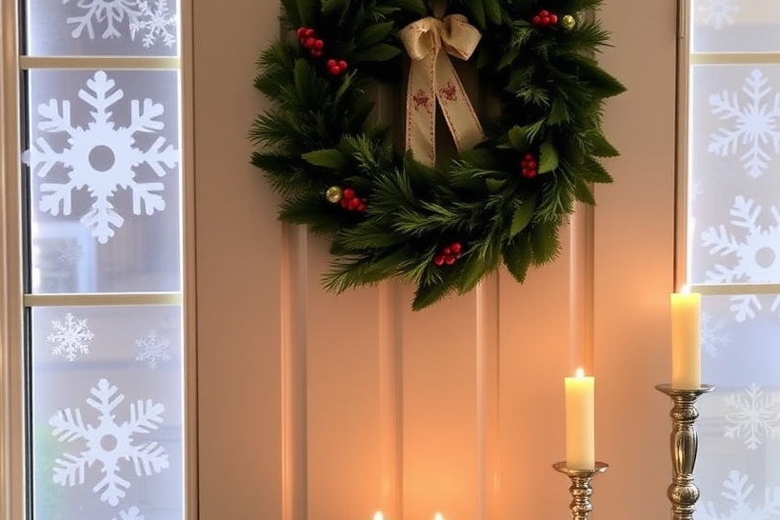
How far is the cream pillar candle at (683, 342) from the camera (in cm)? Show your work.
Endpoints: (686, 292), (685, 390)
True span ≈ 16.6 cm
Span in pixels = √((686 - 685)² + (390 - 292)²) = 98 px
Focal length ≈ 1260 px
Distance = focal length · true span / span in pixels = 1260 · 16.6 / 98 = 213.4 cm
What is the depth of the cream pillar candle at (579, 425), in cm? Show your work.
Endpoints: (579, 368), (579, 469)
True span ≈ 17.3 cm
Span in pixels = 469 - 368 = 101 px
Distance = focal length · true span / span in pixels = 1260 · 17.3 / 101 = 215.8 cm
